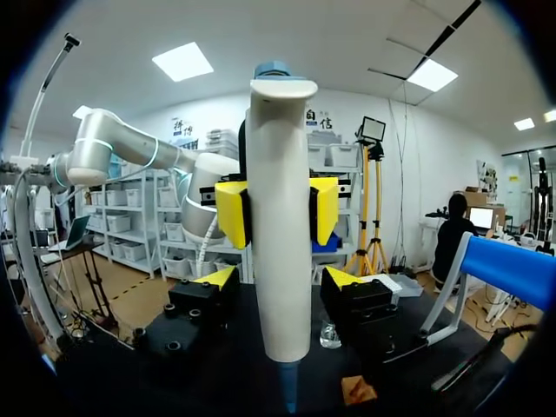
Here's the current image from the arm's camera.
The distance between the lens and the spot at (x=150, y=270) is six feet.
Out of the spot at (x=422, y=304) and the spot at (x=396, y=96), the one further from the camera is the spot at (x=396, y=96).
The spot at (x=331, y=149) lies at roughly six feet from the camera.
